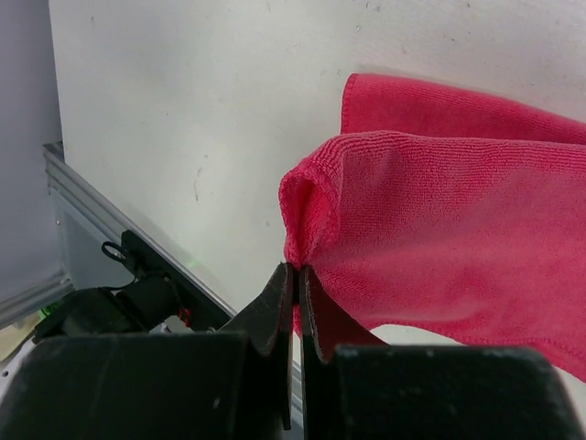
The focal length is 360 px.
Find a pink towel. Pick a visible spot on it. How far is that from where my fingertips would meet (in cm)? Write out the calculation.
Where the fingertips would meet: at (297, 269), depth ≈ 14.9 cm
Pink towel: at (436, 217), depth ≈ 17.8 cm
Forward = object depth - fingertip depth = 17.8 - 14.9 = 2.9 cm
Right of the fingertips ≈ 6.9 cm
Down from the fingertips ≈ -2.2 cm
Straight-line distance = √(forward² + right² + down²) = √(2.9² + 6.9² + (-2.2)²) = 7.8 cm
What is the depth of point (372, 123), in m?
0.24
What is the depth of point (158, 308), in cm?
44.2
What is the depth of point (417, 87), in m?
0.22
